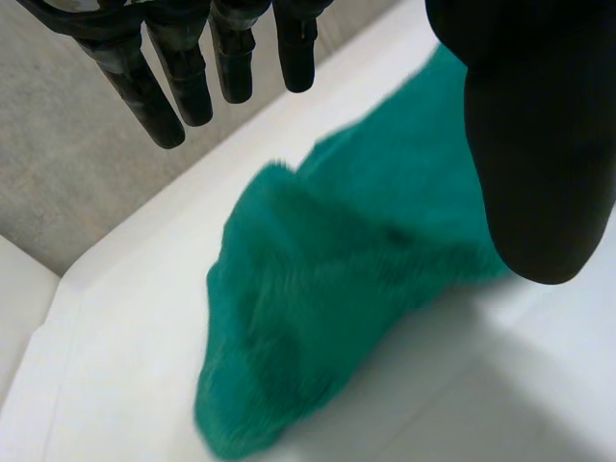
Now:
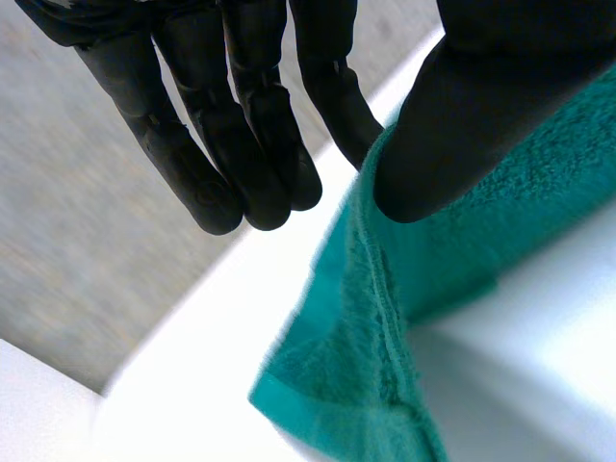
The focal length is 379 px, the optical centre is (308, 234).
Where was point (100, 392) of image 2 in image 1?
[59, 274]
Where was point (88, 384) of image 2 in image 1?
[46, 264]
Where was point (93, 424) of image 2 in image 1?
[49, 301]
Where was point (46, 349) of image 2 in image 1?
[4, 223]
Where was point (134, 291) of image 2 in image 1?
[102, 177]
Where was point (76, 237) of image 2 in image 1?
[41, 107]
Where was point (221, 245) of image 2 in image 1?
[200, 145]
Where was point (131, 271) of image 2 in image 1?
[100, 156]
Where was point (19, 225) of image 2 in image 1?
out of view
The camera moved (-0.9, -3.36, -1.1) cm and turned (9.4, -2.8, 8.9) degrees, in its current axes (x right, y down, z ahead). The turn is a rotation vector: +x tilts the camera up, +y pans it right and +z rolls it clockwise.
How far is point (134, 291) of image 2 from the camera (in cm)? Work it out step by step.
Match in image 1: (102, 177)
Lens distortion: small
Without the rotation = (102, 177) rotated by (-9.4, 2.8, -8.9) degrees = (125, 270)
Disparity in y = 270 - 291 = -21 px
Pixels from centre = 270 - 234 = 36 px
Depth = (focal length * move down - pixels from centre * move ahead) / disparity = (379 * (-3.36) - 36 * (-1.1)) / (-21) = (-1273.44 - (-39.6)) / (-21) = -1233.84 / (-21) = 58.8 cm
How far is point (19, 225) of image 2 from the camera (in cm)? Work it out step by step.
Match in image 1: out of view, so can't triangulate
Estimated depth: about 51.1 cm
